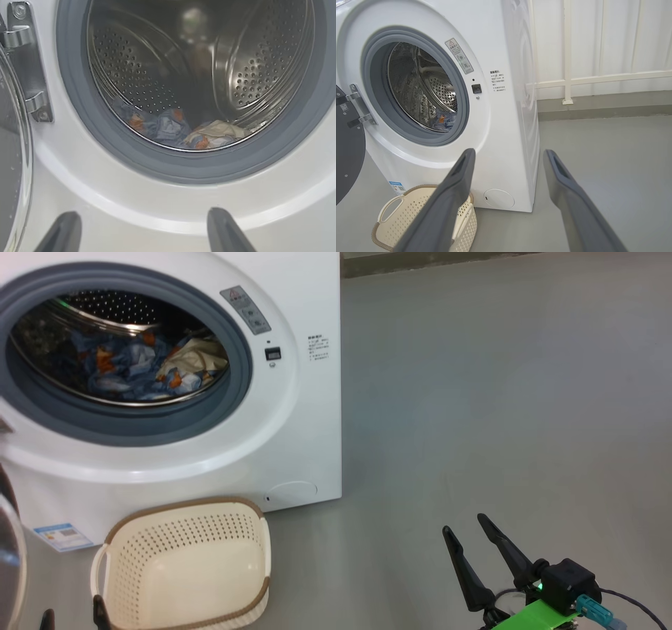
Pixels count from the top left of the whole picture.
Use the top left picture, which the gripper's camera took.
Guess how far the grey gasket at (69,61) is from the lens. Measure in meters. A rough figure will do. Roughly 0.37 m from the viewpoint.
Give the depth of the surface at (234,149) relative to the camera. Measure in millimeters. About 434 mm.
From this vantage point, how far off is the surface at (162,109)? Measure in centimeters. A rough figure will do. Roughly 69 cm from the viewpoint.
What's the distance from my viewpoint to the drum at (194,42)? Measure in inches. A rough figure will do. About 27 in from the camera.
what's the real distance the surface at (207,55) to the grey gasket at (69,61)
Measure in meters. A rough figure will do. 0.36 m or so.
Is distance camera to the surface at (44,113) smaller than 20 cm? nope
